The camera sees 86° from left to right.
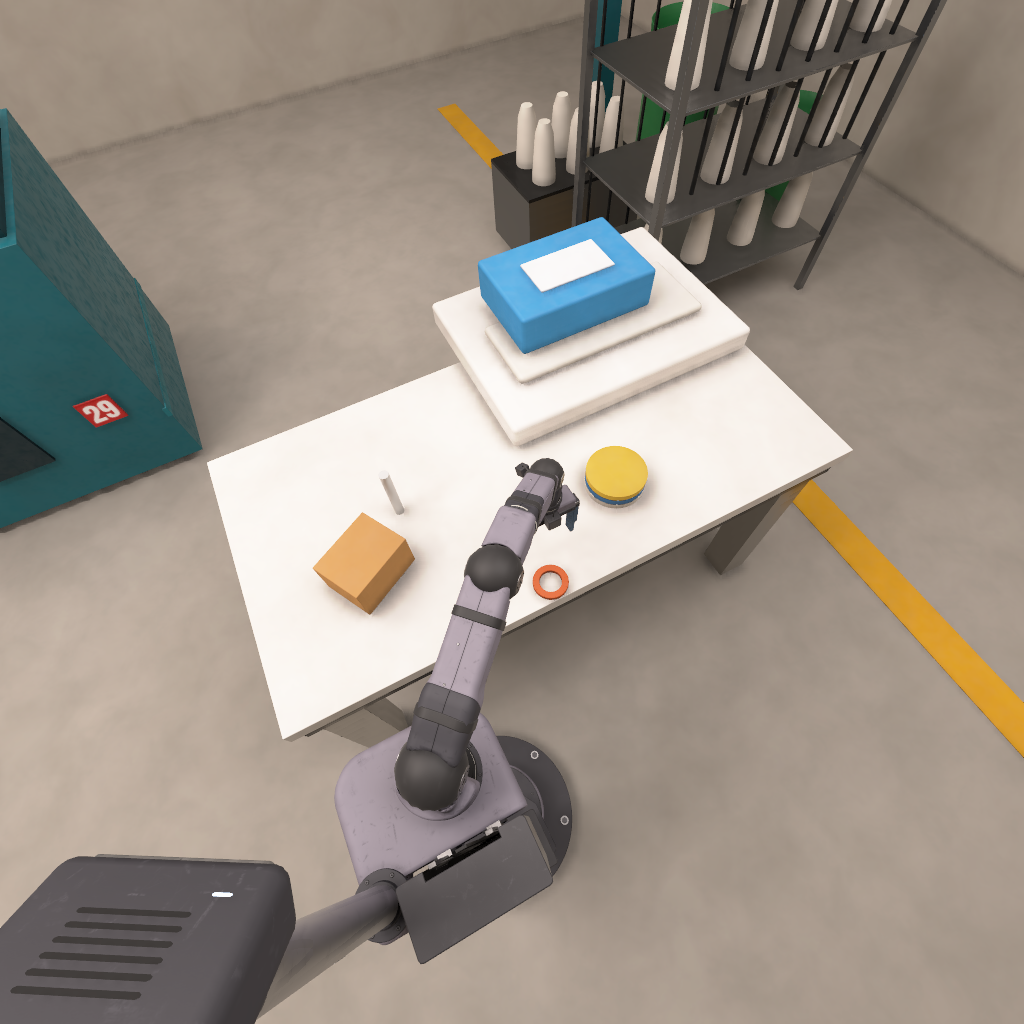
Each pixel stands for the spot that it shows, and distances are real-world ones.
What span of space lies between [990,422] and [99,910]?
3.349m

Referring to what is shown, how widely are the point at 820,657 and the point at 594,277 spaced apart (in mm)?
1586

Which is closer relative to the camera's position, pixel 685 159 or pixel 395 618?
pixel 395 618

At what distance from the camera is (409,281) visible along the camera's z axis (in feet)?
10.359

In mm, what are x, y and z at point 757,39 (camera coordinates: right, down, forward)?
(821, -1580, 1817)

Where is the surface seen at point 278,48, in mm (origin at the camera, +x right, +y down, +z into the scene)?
(-1737, -3448, 4041)

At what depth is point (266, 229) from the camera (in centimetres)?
346.0

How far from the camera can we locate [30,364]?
1919 mm

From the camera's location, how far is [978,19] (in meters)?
2.700

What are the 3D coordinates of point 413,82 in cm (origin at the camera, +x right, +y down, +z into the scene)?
(-78.7, -343.4, 434.3)

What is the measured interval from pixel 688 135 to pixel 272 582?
2.624 metres

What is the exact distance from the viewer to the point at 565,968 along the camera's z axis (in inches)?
63.38

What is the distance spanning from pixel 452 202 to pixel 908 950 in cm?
412.1

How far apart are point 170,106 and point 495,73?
2473 mm

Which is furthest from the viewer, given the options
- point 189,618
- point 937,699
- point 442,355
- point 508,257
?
point 442,355

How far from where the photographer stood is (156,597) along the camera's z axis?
2.246m

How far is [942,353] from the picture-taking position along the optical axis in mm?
2725

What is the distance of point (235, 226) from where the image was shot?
3489 mm

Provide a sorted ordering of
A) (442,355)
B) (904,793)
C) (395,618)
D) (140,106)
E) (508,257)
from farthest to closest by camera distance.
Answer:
(140,106)
(442,355)
(904,793)
(508,257)
(395,618)

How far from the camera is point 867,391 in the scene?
2626mm

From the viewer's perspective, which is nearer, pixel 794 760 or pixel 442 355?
pixel 794 760

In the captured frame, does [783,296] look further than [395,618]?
Yes

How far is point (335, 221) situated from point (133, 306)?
1467 millimetres
